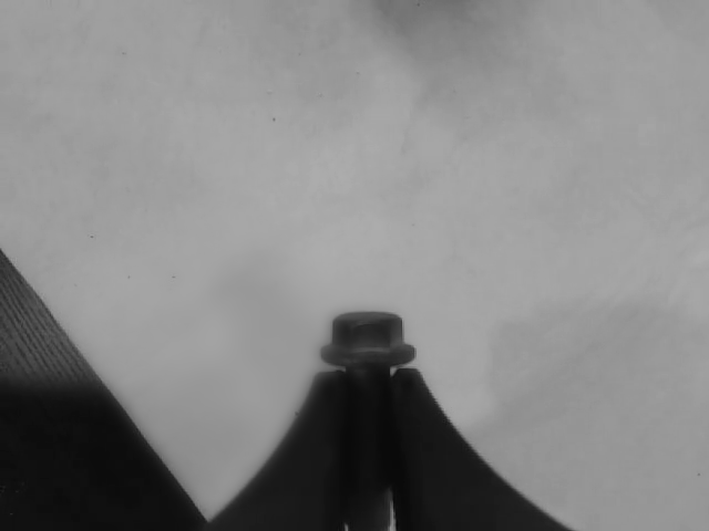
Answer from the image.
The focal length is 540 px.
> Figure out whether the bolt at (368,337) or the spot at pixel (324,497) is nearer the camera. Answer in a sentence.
When the spot at pixel (324,497) and the bolt at (368,337) are compared by distance to the camera, the closer is the spot at pixel (324,497).
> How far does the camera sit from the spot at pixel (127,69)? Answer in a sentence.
The spot at pixel (127,69) appears at a camera distance of 12.5 inches.
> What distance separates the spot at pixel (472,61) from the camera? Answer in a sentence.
The camera is separated from the spot at pixel (472,61) by 13.2 inches.
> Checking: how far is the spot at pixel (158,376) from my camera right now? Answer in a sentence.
The spot at pixel (158,376) is at a depth of 11.6 inches.
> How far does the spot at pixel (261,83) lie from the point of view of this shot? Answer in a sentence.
The spot at pixel (261,83) is at a depth of 12.7 inches.
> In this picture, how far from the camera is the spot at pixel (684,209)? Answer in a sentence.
The estimated depth of the spot at pixel (684,209) from the camera is 13.1 inches.
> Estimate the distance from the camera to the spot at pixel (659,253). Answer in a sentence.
The spot at pixel (659,253) has a depth from the camera of 12.9 inches.
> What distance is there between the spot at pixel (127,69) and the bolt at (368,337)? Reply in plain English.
Straight-line distance, the spot at pixel (127,69) to the bolt at (368,337): 11.0 inches.
